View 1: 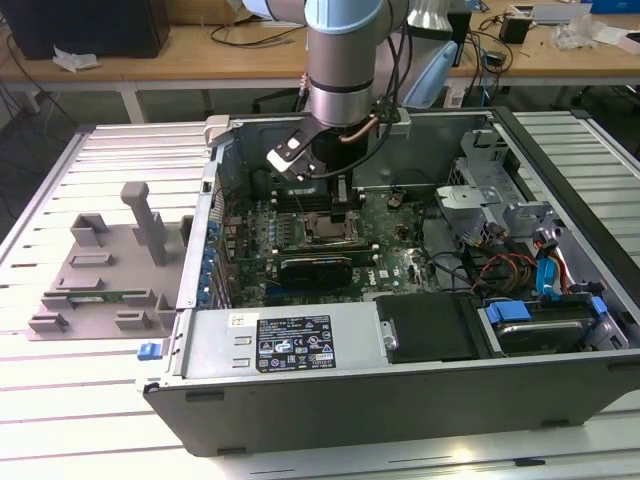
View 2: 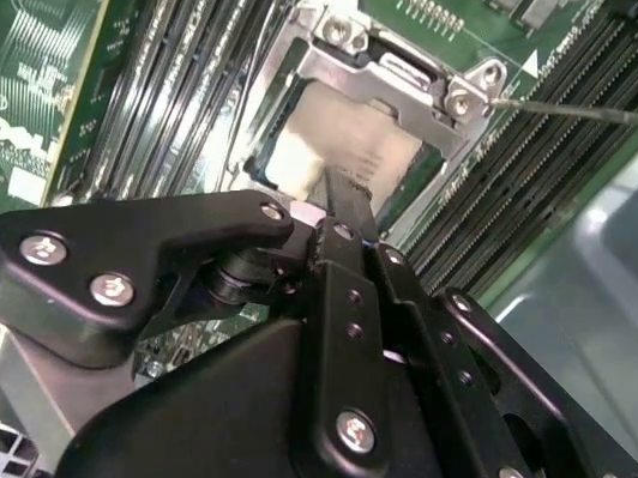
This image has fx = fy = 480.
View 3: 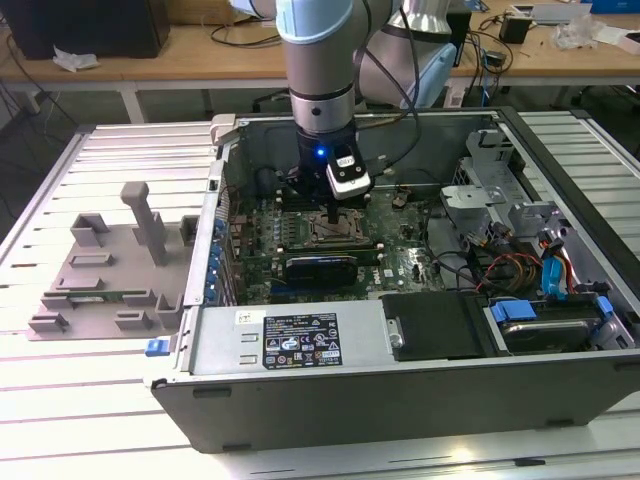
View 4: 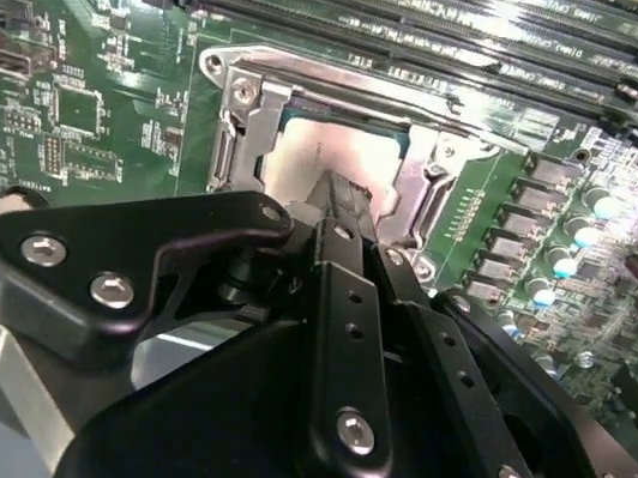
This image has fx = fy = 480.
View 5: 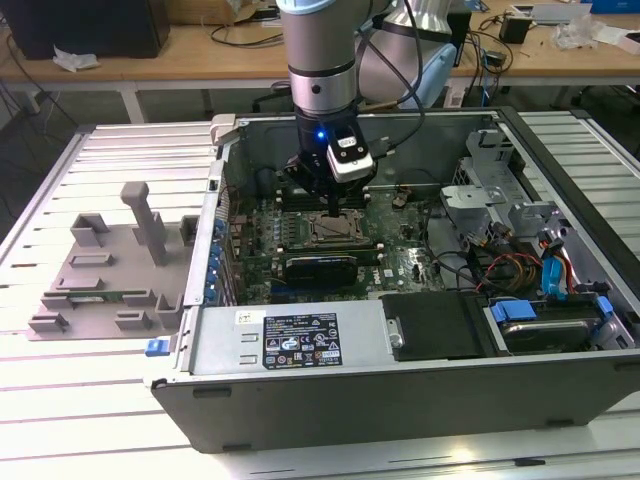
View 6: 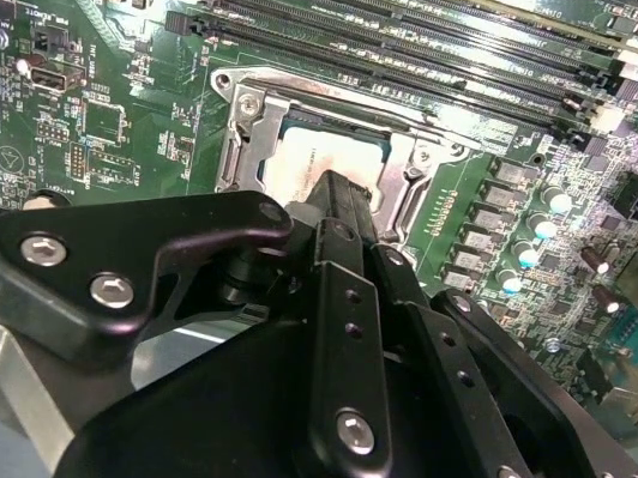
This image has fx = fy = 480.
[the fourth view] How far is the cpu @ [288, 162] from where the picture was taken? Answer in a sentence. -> The cpu @ [288, 162] lies at roughly 0.164m from the camera.
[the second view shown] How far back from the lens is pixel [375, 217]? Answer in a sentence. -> The estimated depth of pixel [375, 217] from the camera is 0.177m.
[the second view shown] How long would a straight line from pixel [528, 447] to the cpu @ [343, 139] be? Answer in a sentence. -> Between pixel [528, 447] and the cpu @ [343, 139], the distance is 0.103m.
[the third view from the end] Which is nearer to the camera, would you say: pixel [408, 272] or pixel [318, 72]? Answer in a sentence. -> Of pixel [408, 272] and pixel [318, 72], the shallower in depth is pixel [408, 272].
